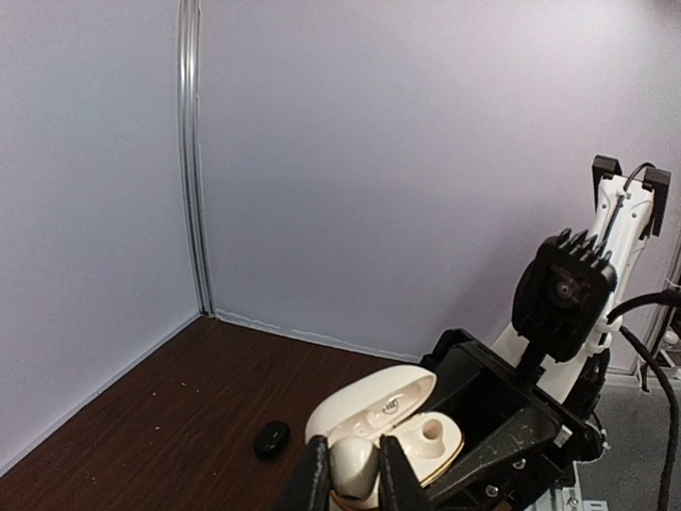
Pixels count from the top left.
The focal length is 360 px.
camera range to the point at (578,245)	5 inches
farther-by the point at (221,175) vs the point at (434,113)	7 inches
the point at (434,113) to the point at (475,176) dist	5 inches
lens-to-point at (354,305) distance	29 inches
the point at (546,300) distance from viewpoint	5 inches
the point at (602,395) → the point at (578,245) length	24 inches
